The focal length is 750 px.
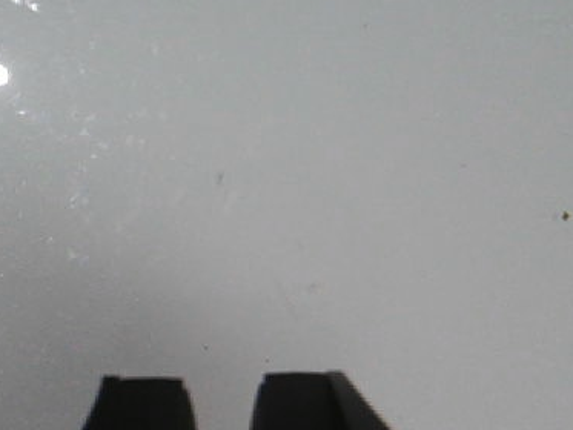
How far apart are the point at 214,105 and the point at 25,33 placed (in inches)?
3.74

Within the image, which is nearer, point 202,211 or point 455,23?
point 202,211

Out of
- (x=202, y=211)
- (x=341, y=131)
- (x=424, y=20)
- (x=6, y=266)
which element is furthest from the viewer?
(x=424, y=20)

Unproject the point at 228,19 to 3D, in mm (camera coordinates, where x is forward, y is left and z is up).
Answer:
(361, 28, 93)

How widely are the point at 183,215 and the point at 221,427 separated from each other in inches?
3.53

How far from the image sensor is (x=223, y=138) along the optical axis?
33.8cm

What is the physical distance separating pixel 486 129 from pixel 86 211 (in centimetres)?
18.3

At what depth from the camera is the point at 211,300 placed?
31.0cm

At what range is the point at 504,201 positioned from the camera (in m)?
0.34

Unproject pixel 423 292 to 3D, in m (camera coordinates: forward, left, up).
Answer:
(0.324, -0.057, -0.032)

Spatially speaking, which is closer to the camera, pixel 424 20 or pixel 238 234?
pixel 238 234

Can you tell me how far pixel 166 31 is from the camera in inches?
13.94

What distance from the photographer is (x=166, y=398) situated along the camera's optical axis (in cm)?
9.9

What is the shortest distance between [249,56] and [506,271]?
0.488 ft

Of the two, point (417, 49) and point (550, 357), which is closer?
point (550, 357)

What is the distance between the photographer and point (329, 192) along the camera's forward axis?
335 mm

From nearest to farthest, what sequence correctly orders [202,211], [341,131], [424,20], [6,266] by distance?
[6,266] < [202,211] < [341,131] < [424,20]

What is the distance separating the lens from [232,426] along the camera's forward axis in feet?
0.96

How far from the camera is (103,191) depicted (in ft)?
1.05

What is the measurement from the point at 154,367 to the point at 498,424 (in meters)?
0.14

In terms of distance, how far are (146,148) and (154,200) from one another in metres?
0.03

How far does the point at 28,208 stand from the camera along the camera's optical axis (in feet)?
1.03

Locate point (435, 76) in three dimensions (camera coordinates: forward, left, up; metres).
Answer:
(0.364, -0.069, 0.065)
